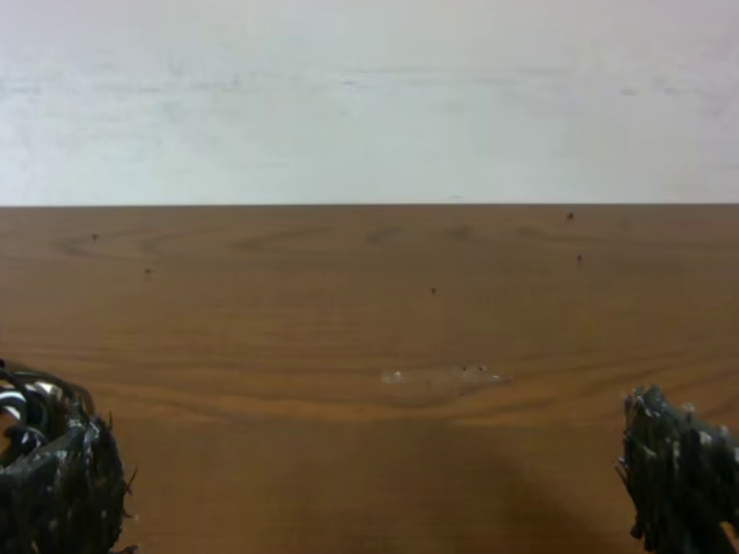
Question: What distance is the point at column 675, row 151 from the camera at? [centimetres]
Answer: 57.4 centimeters.

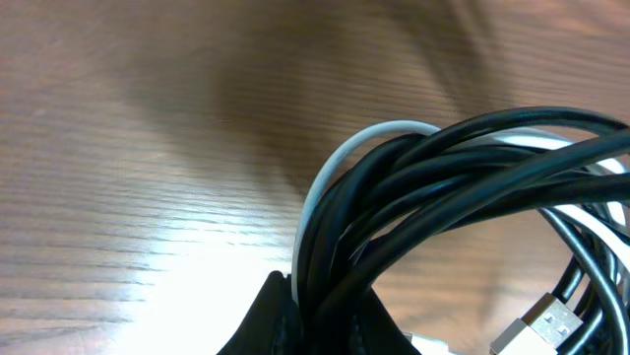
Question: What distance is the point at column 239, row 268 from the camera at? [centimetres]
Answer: 16.3 centimeters.

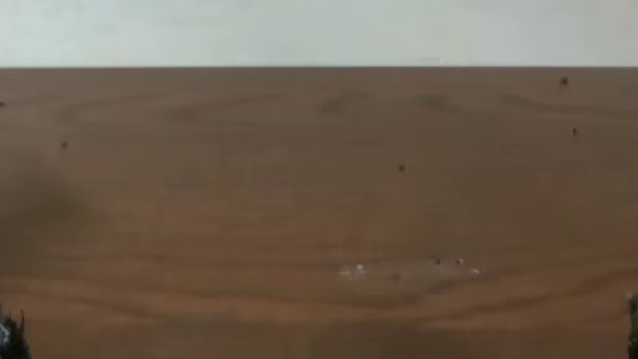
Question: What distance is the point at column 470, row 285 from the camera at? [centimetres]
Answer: 34.9 centimeters.

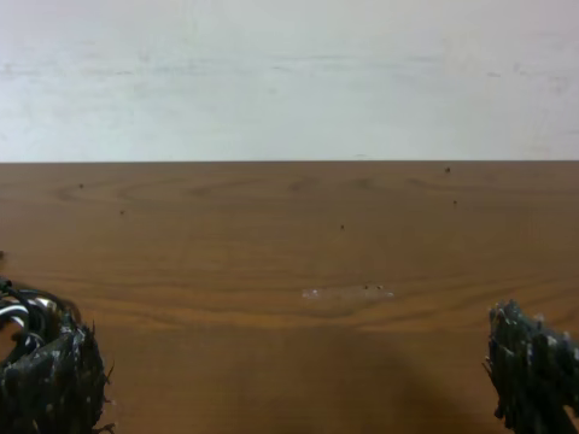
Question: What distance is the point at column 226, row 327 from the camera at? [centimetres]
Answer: 32.5 centimeters.

